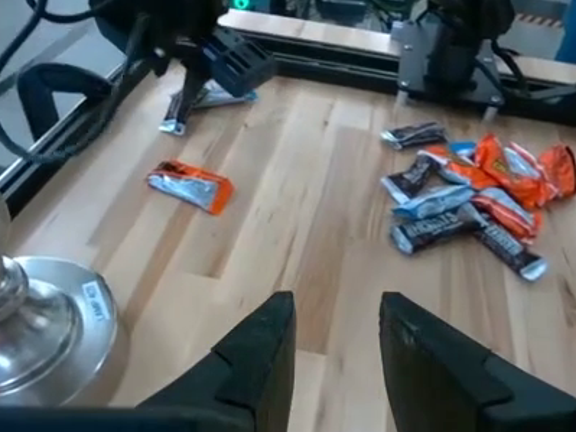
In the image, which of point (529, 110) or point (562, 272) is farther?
point (529, 110)

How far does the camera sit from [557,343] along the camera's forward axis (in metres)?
0.336

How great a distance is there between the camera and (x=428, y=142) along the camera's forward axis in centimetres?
50.8

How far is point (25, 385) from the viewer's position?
25.4cm

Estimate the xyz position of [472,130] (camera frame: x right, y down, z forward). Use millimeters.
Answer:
(214, -98, 540)

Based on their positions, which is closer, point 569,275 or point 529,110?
point 569,275

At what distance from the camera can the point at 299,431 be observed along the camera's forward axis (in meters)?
0.280

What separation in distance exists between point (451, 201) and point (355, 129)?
153mm

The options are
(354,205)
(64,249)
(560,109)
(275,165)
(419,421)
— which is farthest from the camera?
(560,109)

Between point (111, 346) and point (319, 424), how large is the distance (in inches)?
5.37

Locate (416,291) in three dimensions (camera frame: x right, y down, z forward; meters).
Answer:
(0.101, 0.059, 0.364)

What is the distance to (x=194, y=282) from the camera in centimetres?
35.8

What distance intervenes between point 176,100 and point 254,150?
0.102 metres

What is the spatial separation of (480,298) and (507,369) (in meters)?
0.321

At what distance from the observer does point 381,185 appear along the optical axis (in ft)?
1.498

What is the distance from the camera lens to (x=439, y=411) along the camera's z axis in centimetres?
6.9

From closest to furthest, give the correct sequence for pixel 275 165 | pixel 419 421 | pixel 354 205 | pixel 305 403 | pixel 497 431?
pixel 497 431, pixel 419 421, pixel 305 403, pixel 354 205, pixel 275 165

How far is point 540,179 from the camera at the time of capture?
44.1 cm

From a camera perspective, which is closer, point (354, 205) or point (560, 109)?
point (354, 205)

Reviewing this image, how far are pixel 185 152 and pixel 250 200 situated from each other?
97 millimetres

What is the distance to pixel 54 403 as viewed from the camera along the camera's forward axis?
0.833 feet

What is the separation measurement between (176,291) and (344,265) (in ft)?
0.438

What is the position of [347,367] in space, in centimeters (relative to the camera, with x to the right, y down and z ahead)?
(4.0, 10.3, 31.2)
